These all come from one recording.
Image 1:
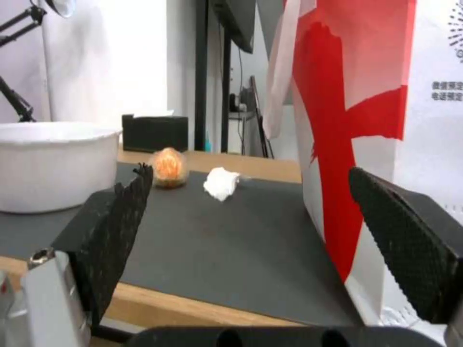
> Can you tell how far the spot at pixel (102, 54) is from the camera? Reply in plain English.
It's roughly 91.3 cm from the lens.
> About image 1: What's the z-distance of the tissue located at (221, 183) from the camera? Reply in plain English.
Around 50.6 cm.
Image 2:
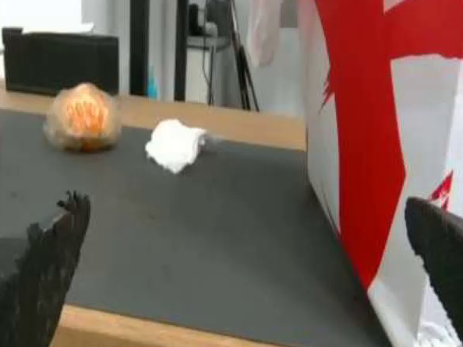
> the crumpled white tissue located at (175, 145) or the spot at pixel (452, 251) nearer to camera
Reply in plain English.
The spot at pixel (452, 251), it seems.
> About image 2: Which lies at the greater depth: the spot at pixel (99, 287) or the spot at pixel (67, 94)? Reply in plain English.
The farther one is the spot at pixel (67, 94).
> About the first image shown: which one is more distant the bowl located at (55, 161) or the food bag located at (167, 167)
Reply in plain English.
The food bag lies farther out.
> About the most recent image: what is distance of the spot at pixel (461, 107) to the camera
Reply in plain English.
About 18.9 cm from the camera.
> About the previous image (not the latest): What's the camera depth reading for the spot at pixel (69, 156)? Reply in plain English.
It's roughly 36.3 cm from the lens.
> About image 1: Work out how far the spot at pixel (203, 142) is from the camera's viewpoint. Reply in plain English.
About 105.5 cm.
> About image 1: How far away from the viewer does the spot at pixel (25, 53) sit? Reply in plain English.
It's about 93.2 cm away.
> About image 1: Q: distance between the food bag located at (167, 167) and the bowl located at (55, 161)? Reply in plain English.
approx 18.8 cm
